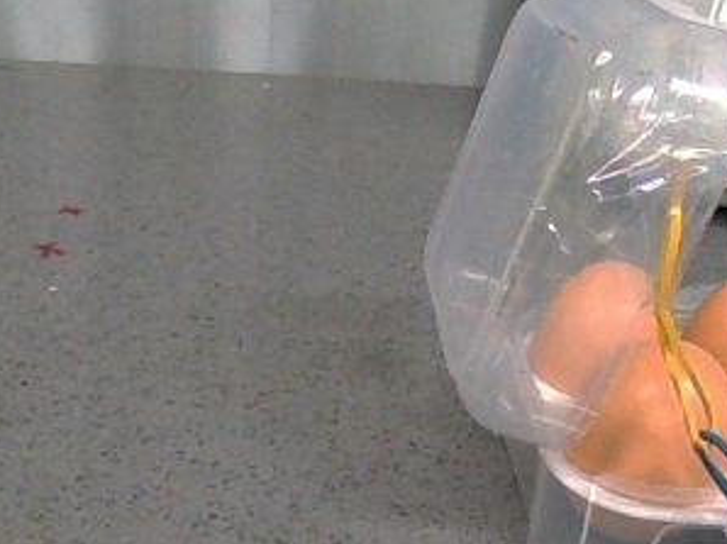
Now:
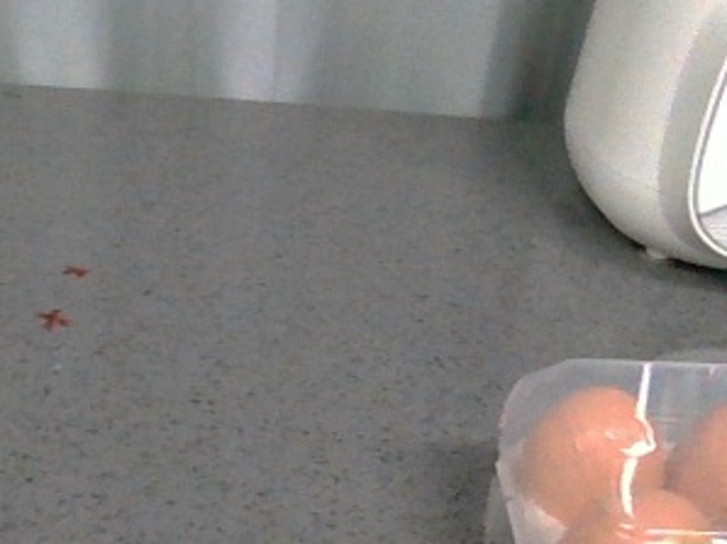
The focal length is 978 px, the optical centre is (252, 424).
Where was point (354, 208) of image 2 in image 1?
[352, 159]
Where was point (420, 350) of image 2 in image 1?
[421, 274]
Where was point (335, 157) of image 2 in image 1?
[331, 118]
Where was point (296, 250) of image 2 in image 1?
[294, 192]
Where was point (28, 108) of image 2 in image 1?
[23, 80]
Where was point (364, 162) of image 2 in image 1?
[361, 122]
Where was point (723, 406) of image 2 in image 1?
out of view
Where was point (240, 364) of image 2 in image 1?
[238, 287]
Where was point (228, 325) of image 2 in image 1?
[226, 255]
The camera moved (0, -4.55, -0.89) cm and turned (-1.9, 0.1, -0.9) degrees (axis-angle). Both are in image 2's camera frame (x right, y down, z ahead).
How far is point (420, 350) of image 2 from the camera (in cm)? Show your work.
In image 1: (421, 274)
Lens distortion: small
With the camera's turn undone = (421, 274) rotated by (1.9, -0.1, 0.9) degrees = (423, 243)
Parallax in y = 243 - 350 = -107 px
Pixels from centre = 243 - 424 = -181 px
Depth = (focal length · move down - pixels from centre · move ahead) / parallax = (978 · (-4.55) - (-181) · (-0.89)) / (-107) = (-4449.9 - 161.09) / (-107) = -4610.99 / (-107) = 43.1 cm
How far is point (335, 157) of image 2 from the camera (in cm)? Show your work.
In image 1: (331, 118)
Lens distortion: small
With the camera's turn undone = (331, 118) rotated by (1.9, -0.1, 0.9) degrees = (335, 83)
Parallax in y = 83 - 157 = -74 px
Pixels from centre = 83 - 424 = -341 px
Depth = (focal length · move down - pixels from centre · move ahead) / parallax = (978 · (-4.55) - (-341) · (-0.89)) / (-74) = (-4449.9 - 303.49) / (-74) = -4753.39 / (-74) = 64.2 cm
